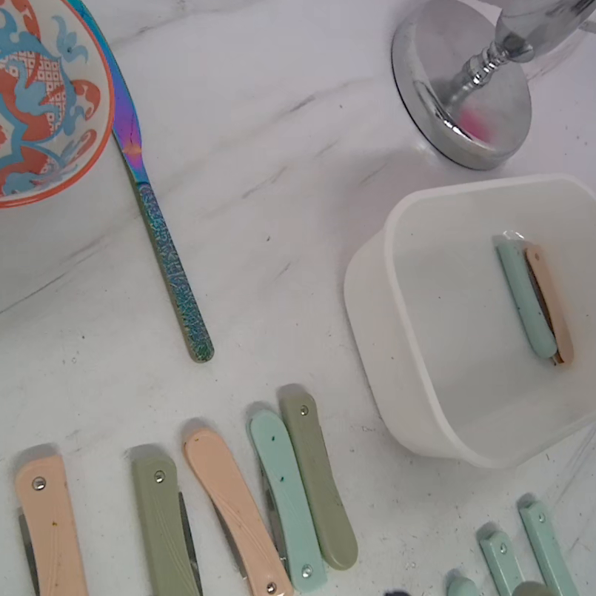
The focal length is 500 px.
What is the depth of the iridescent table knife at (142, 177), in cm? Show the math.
Real size ≈ 22.1 cm
Edges: (81, 2), (207, 360)
Size in pixels = √((207 - 81)² + (360 - 2)²) = 380 px
Distance = focal length × real size / size in pixels = 500 × 22.1 / 380 = 29.1 cm
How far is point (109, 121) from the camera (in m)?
0.239
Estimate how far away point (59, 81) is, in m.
0.260
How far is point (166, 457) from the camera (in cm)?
26.2
